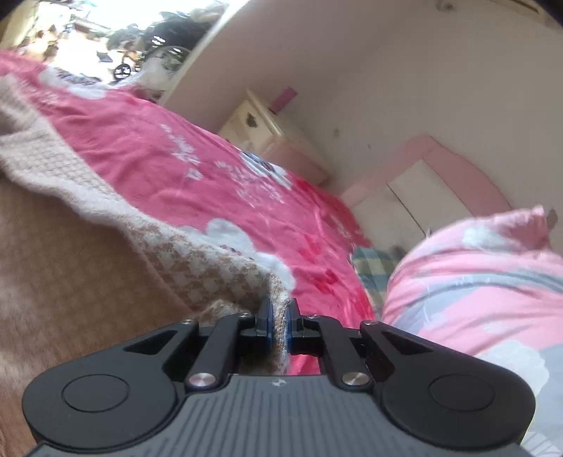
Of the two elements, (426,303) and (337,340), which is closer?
(337,340)

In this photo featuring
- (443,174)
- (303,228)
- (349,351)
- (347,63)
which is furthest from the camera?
(347,63)

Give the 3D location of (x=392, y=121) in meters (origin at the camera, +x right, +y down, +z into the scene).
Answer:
(0.549, -0.620, 1.146)

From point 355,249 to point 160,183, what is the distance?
0.626 metres

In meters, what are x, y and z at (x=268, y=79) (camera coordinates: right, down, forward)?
(-0.092, -0.979, 1.353)

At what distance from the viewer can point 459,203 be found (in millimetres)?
807

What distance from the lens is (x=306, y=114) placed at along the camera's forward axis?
1506mm

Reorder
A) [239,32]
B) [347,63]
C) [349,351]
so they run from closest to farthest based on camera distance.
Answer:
[349,351]
[239,32]
[347,63]

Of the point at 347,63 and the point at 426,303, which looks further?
the point at 347,63

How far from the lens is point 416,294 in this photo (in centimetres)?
43.7

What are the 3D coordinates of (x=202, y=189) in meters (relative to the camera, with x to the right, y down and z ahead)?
(-0.161, -0.107, 0.498)

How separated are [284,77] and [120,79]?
1250mm

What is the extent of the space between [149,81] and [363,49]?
1.394 meters

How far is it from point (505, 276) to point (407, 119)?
106.1 centimetres

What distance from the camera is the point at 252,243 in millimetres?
504

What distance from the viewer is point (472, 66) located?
0.836 meters

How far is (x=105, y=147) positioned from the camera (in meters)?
0.360

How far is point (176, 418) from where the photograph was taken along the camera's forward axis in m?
0.044

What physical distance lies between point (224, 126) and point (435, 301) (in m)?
1.427

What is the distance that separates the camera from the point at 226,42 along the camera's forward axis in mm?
1129

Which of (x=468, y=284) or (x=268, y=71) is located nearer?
(x=468, y=284)

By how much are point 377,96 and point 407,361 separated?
1.516 m

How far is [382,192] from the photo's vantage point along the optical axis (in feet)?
3.396
